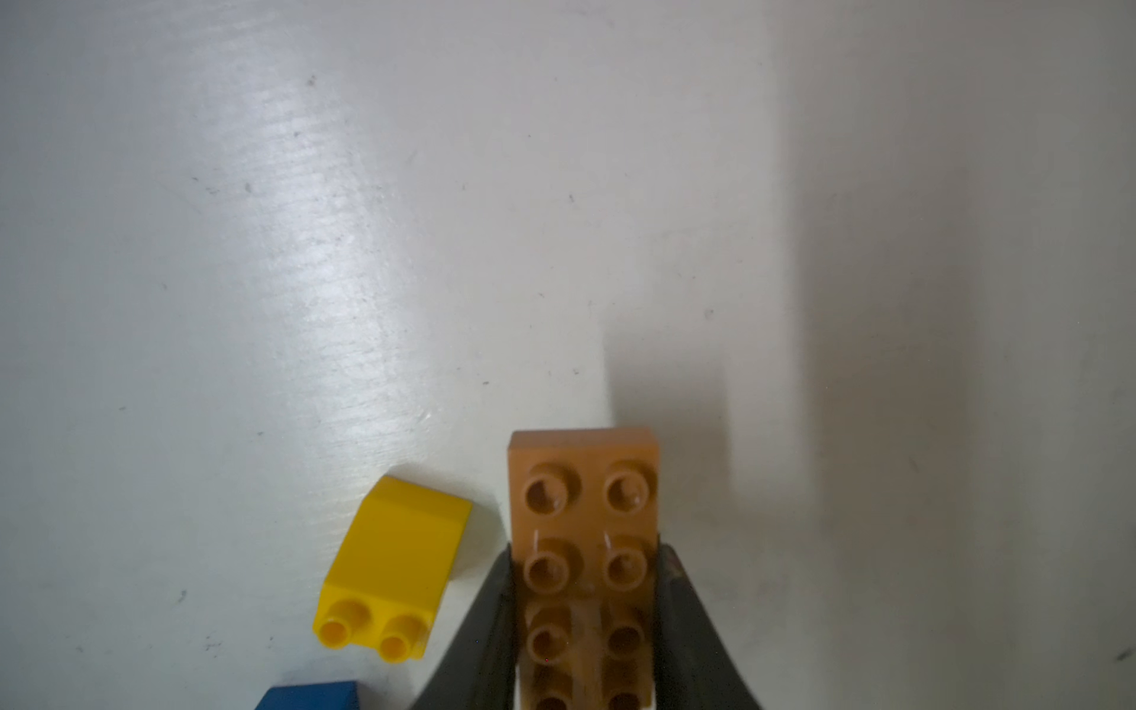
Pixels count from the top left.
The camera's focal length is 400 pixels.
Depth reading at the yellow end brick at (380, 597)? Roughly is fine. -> About 11 cm.
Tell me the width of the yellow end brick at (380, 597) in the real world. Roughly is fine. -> About 3 cm.
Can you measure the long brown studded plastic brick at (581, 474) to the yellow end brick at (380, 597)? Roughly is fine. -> About 7 cm.
